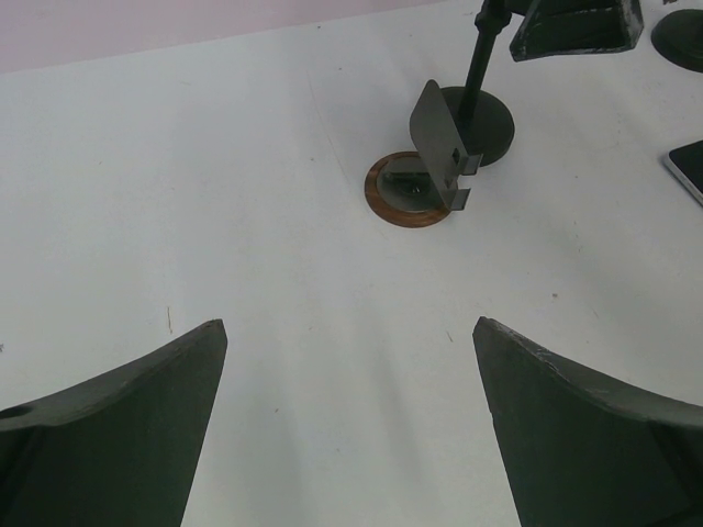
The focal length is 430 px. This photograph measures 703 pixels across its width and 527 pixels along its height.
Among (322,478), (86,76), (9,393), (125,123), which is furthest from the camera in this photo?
(86,76)

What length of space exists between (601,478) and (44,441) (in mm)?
89

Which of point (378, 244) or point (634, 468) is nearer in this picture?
point (634, 468)

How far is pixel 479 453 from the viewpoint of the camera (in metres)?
0.317

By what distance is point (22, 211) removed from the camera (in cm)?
42.2

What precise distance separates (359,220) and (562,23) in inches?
8.92

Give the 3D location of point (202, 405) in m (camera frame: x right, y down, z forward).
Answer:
(-0.045, 0.041, 0.125)

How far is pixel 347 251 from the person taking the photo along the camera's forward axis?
400 mm

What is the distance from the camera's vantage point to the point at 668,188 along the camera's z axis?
437mm

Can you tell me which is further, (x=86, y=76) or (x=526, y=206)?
(x=86, y=76)

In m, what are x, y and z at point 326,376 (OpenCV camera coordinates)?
(-0.023, 0.088, 0.345)

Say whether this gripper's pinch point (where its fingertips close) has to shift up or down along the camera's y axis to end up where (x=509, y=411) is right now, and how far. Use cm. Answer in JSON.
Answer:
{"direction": "down", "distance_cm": 2.2}

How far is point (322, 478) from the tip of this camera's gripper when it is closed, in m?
0.210

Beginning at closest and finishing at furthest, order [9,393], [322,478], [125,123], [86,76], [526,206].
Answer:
[322,478], [9,393], [526,206], [125,123], [86,76]

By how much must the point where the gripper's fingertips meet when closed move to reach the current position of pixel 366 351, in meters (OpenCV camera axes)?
(0.011, 0.052, 0.205)

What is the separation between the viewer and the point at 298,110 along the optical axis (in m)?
0.491

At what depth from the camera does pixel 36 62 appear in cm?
52.0

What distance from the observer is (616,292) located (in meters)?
0.380

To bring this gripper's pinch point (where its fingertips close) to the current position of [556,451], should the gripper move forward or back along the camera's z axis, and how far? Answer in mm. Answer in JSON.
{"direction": "back", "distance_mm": 60}

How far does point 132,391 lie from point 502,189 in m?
0.414

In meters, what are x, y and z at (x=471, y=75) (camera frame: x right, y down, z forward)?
(0.112, -0.185, 0.412)

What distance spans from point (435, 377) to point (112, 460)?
0.292 metres

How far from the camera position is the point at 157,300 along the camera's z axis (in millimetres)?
376

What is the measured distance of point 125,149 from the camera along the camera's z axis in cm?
46.2

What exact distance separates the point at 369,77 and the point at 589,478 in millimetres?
517

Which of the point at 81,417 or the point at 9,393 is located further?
the point at 9,393

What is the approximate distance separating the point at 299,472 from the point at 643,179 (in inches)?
17.19
